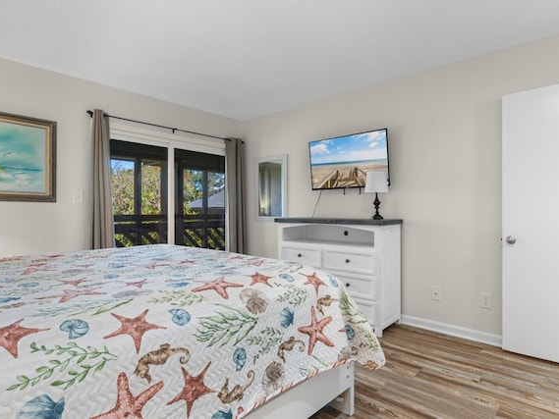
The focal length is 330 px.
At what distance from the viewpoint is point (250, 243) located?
4558mm

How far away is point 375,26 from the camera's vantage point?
2.25 m

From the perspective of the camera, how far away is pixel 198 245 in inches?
165

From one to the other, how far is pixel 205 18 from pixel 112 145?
1.90 m

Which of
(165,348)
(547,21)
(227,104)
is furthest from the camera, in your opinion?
(227,104)

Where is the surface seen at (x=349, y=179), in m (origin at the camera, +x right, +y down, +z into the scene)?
(0.73, -0.32, 3.38)

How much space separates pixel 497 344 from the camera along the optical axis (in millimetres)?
2493

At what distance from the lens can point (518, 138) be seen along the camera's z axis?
2.34 m

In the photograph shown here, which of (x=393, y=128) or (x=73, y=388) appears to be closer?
(x=73, y=388)

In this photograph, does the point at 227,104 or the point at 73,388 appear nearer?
the point at 73,388

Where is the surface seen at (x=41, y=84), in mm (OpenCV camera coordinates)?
(-2117, -1113, 2980)

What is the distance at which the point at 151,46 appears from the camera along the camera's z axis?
8.42ft

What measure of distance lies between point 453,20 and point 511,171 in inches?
45.5

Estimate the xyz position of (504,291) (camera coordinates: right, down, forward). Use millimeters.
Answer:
(1695, 622, 2403)

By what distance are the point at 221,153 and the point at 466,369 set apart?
356 cm

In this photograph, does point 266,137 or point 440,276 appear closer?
point 440,276

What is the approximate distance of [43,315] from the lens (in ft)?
3.04

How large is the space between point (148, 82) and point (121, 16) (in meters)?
1.16

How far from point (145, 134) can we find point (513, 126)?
3478mm

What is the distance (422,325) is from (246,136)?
3.20 metres

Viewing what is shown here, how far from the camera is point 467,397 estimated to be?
5.87 ft

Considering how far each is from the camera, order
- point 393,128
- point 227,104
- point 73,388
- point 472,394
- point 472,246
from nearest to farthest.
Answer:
1. point 73,388
2. point 472,394
3. point 472,246
4. point 393,128
5. point 227,104

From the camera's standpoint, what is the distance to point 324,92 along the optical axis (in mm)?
3548
